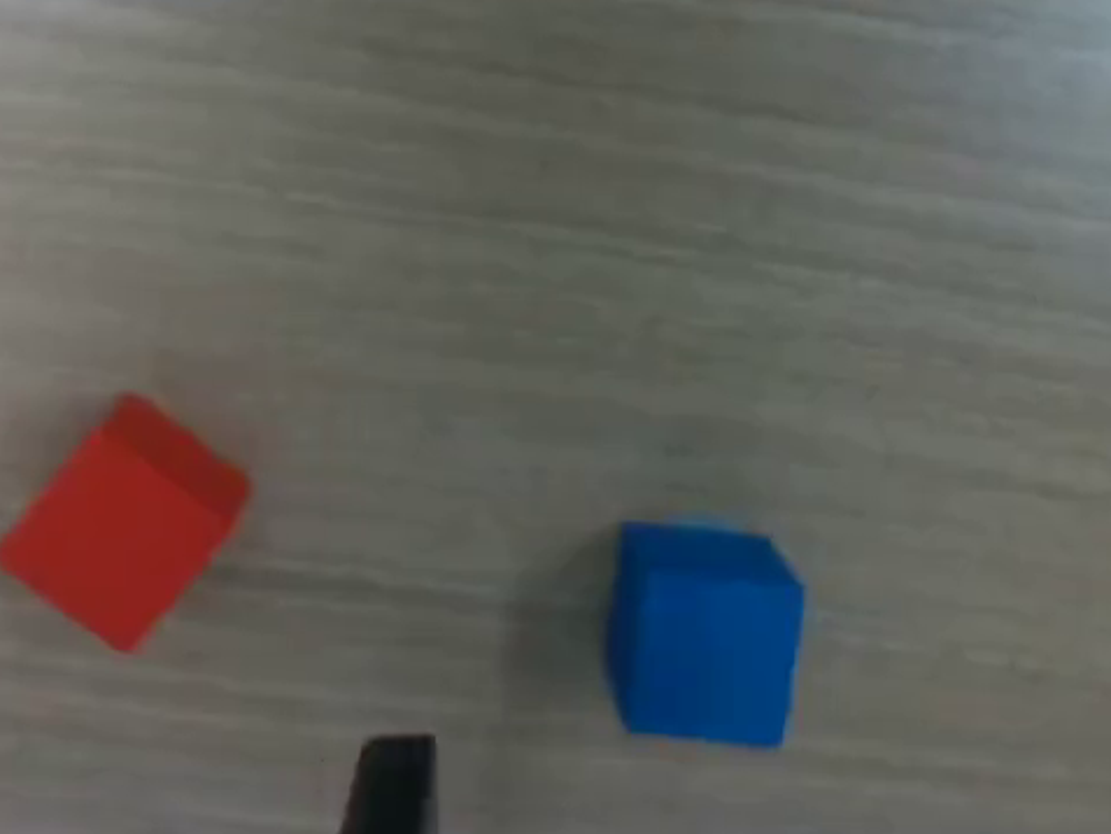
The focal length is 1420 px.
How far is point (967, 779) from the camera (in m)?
0.25
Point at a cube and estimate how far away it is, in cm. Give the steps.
Location: (711, 602)
Opposite edges: (691, 737), (717, 528)
Size in pixels = √((717 - 691)² + (737 - 528)²) = 211 px
Actual size ≈ 3.5 cm
Distance = focal length × actual size / size in pixels = 1420 × 3.5 / 211 = 23.6 cm
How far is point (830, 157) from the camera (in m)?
0.23
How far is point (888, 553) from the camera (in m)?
0.24
